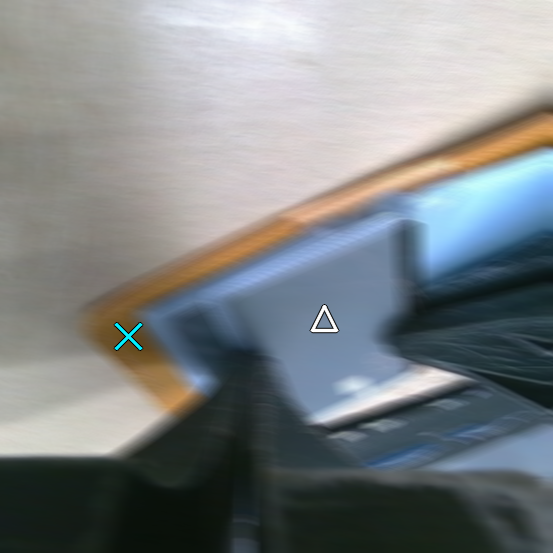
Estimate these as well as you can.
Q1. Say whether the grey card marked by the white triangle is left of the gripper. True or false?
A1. false

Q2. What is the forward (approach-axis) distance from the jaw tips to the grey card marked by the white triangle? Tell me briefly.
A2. Around 0.9 centimetres to go.

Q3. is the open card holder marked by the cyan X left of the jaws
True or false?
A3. true

